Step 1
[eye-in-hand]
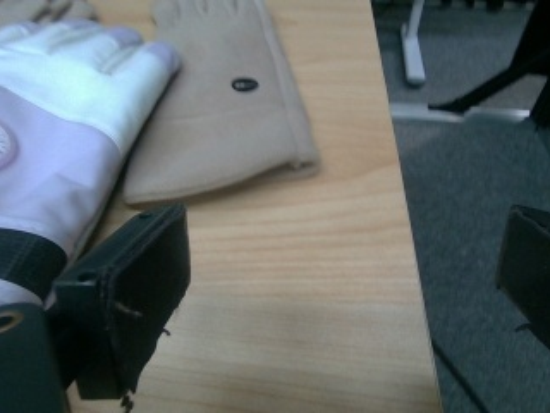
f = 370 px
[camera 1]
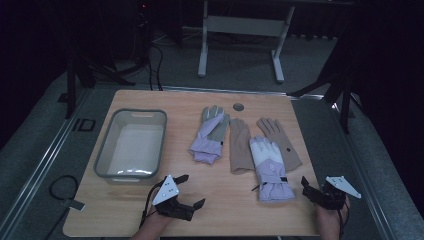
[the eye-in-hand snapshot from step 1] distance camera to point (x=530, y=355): 75.4 centimetres.
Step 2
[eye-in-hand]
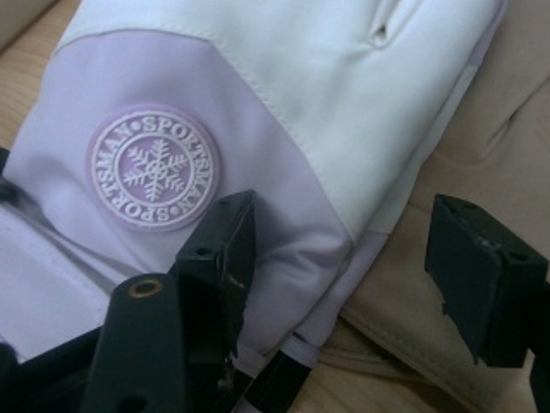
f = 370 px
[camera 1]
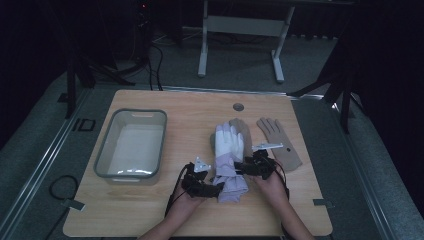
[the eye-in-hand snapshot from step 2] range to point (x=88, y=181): 10.0 centimetres.
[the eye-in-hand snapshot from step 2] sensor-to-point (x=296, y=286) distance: 9.7 centimetres.
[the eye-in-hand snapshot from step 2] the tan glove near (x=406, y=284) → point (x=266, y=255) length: 3.9 centimetres.
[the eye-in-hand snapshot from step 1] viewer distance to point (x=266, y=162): 17.0 centimetres.
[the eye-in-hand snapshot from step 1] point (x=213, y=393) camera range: 11.3 centimetres.
